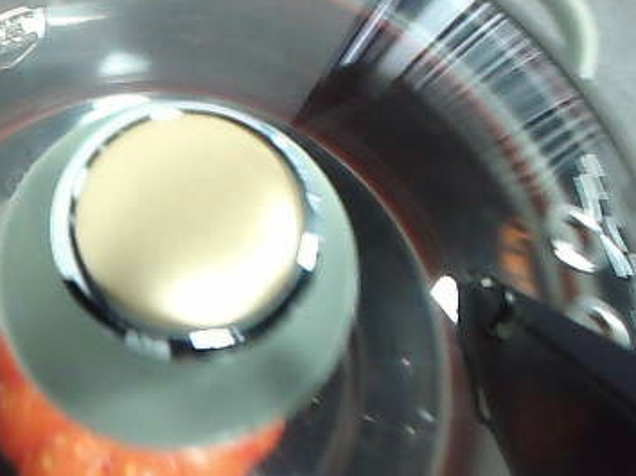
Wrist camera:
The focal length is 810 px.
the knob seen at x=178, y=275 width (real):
4.1 cm
